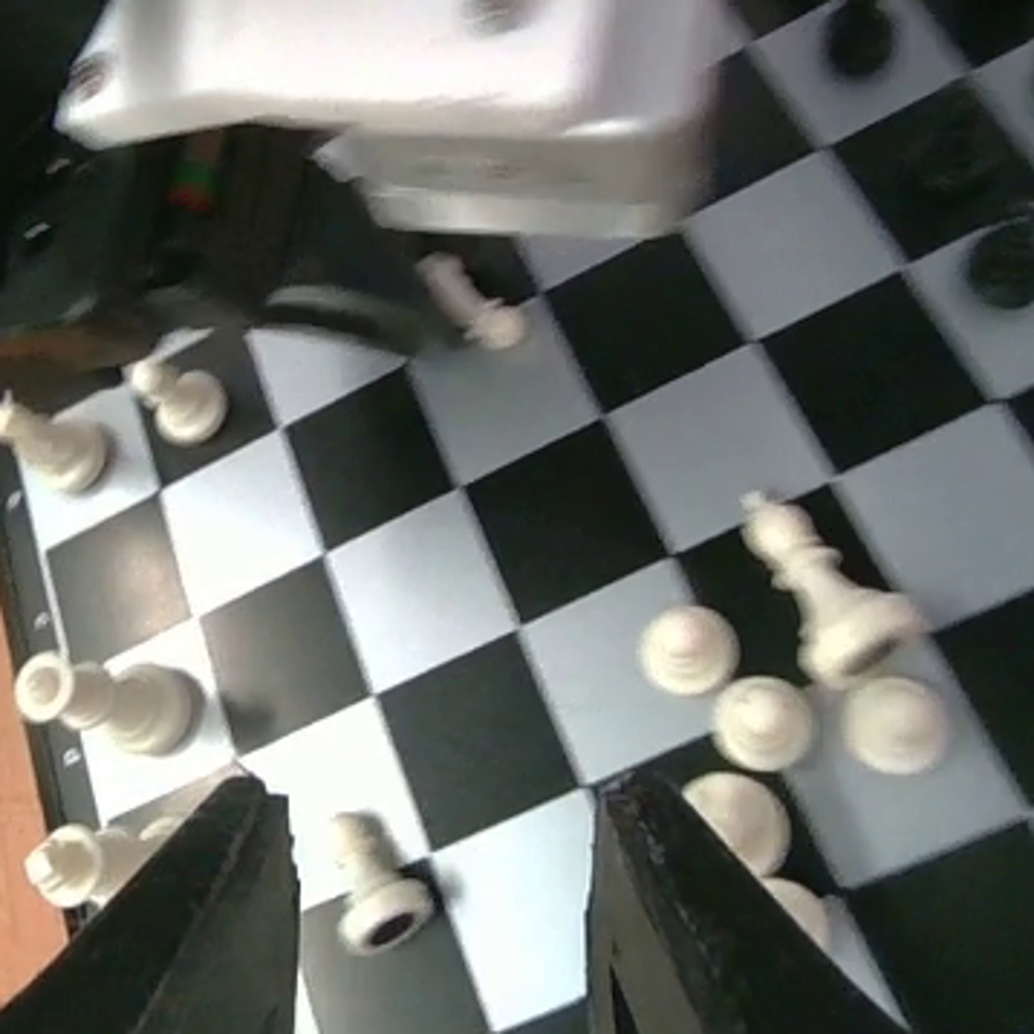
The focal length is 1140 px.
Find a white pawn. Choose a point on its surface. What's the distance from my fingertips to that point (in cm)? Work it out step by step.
Where the fingertips would meet: pixel (441, 835), depth ≈ 9.5 cm
White pawn: pixel (853, 625), depth ≈ 18.0 cm
Ahead = object depth − fingertip depth = 18.0 − 9.5 = 8.5 cm
Right of the fingertips ≈ 6.7 cm
Down from the fingertips ≈ -0.3 cm
Total distance = √(ahead² + right² + down²) = √(8.5² + 6.7² + (-0.3)²) = 10.8 cm
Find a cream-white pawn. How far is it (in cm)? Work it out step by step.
Pixel: (186, 405)
Edge pixels: (145, 401), (226, 401)
Apparent size = 226 − 145 = 81 px
Actual size ≈ 1.8 cm
Depth = focal length × actual size / apparent size = 1140 × 1.8 / 81 = 25.3 cm
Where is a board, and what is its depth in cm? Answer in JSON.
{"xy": [411, 567], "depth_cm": 22.8}
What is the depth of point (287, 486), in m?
0.244
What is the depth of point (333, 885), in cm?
21.2
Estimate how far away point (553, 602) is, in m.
0.216
